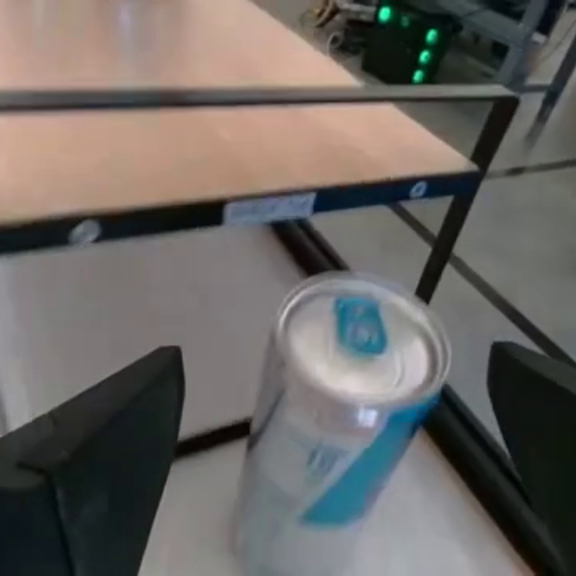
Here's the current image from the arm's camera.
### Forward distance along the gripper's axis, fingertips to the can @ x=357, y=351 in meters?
0.033 m

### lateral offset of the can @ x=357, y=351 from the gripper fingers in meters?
right: 0.009 m

